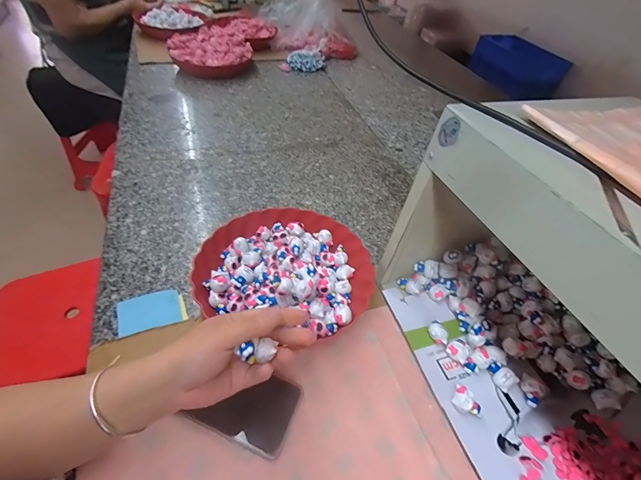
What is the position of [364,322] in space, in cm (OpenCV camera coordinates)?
(6.0, 11.3, 44.8)

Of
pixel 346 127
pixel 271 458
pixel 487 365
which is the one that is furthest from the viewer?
pixel 346 127

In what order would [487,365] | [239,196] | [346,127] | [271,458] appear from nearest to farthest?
1. [271,458]
2. [487,365]
3. [239,196]
4. [346,127]

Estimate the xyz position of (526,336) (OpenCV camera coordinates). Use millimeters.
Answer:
(274, 129, 436)

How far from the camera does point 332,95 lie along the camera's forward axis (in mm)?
956

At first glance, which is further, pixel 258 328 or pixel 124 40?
pixel 124 40

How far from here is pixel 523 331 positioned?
0.44m

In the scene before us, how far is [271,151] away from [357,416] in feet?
1.85

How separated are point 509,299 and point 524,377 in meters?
0.10

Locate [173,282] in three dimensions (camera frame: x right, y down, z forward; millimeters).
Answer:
(-214, 61, 473)

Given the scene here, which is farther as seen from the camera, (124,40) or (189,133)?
(124,40)

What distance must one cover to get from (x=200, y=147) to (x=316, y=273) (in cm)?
45.1

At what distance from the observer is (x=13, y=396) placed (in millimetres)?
269

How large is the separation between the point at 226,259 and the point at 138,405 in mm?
240

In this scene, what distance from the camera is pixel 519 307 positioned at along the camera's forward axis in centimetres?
44.9

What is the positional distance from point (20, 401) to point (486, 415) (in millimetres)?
458

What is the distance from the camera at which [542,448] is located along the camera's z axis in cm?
36.1

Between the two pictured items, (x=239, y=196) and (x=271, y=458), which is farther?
(x=239, y=196)

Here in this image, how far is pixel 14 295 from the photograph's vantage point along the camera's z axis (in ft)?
2.29

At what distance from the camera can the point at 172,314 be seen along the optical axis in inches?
17.05

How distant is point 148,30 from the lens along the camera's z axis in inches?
40.99

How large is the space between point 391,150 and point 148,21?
3.046 ft

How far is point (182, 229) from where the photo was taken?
0.54 metres
